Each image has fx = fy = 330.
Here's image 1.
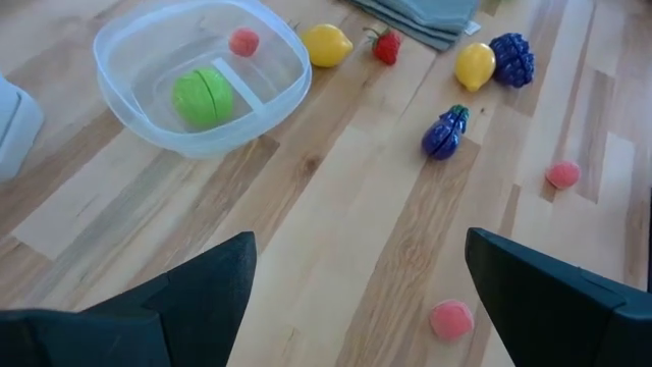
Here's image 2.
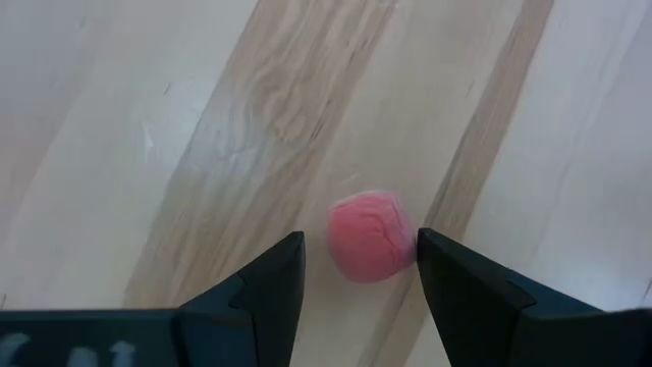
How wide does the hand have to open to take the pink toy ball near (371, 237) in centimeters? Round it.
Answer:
I'd say 3cm.
